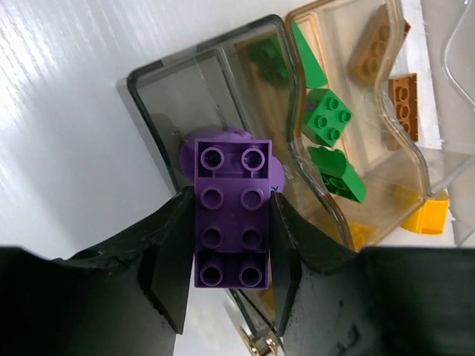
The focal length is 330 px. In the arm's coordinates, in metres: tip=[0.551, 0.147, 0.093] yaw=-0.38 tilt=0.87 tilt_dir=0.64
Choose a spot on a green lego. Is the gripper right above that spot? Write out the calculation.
Green lego: pixel (341, 180)
Going straight down, the gripper lands at: (232, 197)
Offset right in the picture: about 0.096 m
Offset up in the picture: about -0.009 m, ignoring height (the point only appears above the landing spot because of the viewpoint)
Picture right, in the arm's axes = (cos(yaw), sin(yaw)) = (cos(-0.38), sin(-0.38)) = (0.929, -0.371)
Picture up, in the arm's axes = (-sin(yaw), cos(yaw)) = (0.371, 0.929)
Move = offset right * picture right + offset up * picture up = 0.096 * (0.929, -0.371) + (-0.009) * (0.371, 0.929) = (0.086, -0.044) m
Goal = tip + move = (0.551, 0.147) + (0.086, -0.044) = (0.637, 0.103) m
Length of the move = sqrt(0.086^2 + (-0.044)^2) = 0.097 m
Lined up (within 0.02 m)? 0.097 >= 0.02, so no
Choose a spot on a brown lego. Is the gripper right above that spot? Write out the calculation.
Brown lego: pixel (367, 58)
Going straight down, the gripper lands at: (232, 197)
Offset right in the picture: about 0.144 m
Offset up in the picture: about 0.077 m
Picture right, in the arm's axes = (cos(yaw), sin(yaw)) = (cos(-0.38), sin(-0.38)) = (0.929, -0.371)
Picture up, in the arm's axes = (-sin(yaw), cos(yaw)) = (0.371, 0.929)
Move = offset right * picture right + offset up * picture up = 0.144 * (0.929, -0.371) + 0.077 * (0.371, 0.929) = (0.162, 0.018) m
Goal = tip + move = (0.551, 0.147) + (0.162, 0.018) = (0.713, 0.165) m
Length of the move = sqrt(0.162^2 + 0.018^2) = 0.163 m
Lined up (within 0.02 m)? 0.163 >= 0.02, so no
